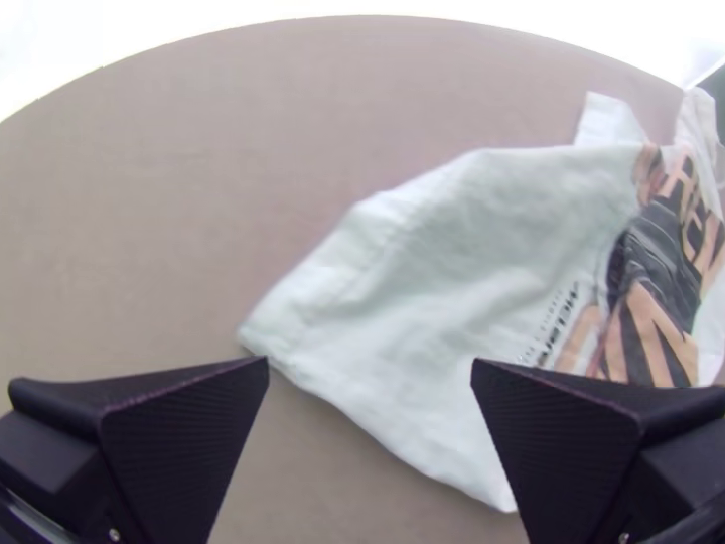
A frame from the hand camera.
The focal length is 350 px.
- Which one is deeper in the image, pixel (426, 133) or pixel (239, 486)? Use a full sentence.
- Comparing pixel (239, 486) with pixel (426, 133), the object at greater depth is pixel (426, 133).
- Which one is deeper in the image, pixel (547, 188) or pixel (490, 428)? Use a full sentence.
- Comparing pixel (490, 428) with pixel (547, 188), the object at greater depth is pixel (547, 188).
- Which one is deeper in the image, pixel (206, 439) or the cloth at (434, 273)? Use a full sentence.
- Comparing the cloth at (434, 273) with pixel (206, 439), the object at greater depth is the cloth at (434, 273).
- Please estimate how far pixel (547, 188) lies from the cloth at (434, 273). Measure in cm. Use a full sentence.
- The vector from pixel (547, 188) to the cloth at (434, 273) has a length of 10.6cm.
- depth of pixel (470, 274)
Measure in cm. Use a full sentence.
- Along the camera's viewing axis, pixel (470, 274) is 20.8cm out.
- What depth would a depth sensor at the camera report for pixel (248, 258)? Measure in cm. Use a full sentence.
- The picture puts pixel (248, 258) at a depth of 20.3cm.
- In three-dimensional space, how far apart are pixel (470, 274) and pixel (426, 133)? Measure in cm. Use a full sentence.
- Measured point to point, pixel (470, 274) and pixel (426, 133) are 11.4cm apart.
